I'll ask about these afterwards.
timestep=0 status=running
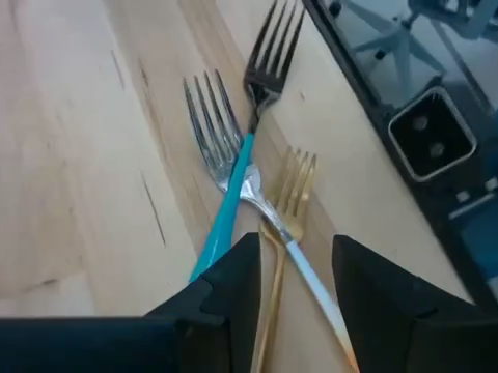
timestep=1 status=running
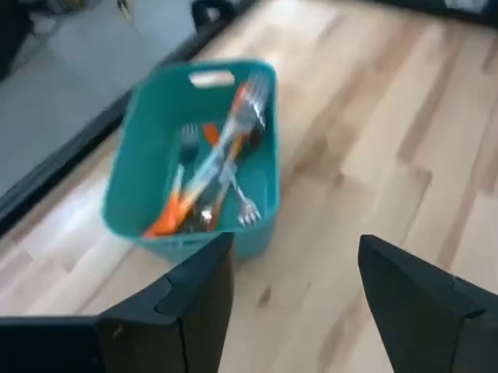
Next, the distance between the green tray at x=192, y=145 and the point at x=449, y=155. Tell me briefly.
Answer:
29 centimetres
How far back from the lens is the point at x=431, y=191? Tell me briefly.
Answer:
Roughly 33 centimetres.
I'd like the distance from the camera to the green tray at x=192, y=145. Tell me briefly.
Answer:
Maybe 40 centimetres.
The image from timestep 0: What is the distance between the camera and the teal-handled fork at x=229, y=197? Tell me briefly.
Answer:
Maybe 17 centimetres.
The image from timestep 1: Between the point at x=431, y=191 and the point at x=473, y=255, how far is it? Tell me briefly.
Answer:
I get 7 centimetres.
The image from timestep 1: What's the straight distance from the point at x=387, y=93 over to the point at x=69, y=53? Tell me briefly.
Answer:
Best guess: 222 centimetres.
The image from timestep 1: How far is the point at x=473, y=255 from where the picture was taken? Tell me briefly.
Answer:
Estimated at 29 centimetres.
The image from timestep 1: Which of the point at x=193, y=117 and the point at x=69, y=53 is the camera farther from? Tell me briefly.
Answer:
My answer is the point at x=69, y=53.
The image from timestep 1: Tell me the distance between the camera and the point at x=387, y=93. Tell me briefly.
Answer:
About 41 centimetres.
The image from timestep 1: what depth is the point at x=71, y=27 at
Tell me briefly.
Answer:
227 centimetres.
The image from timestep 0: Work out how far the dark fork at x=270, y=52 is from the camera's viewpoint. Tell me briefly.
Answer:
Somewhere near 22 centimetres.
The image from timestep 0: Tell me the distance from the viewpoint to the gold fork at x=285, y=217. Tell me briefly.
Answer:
Its depth is about 18 centimetres.
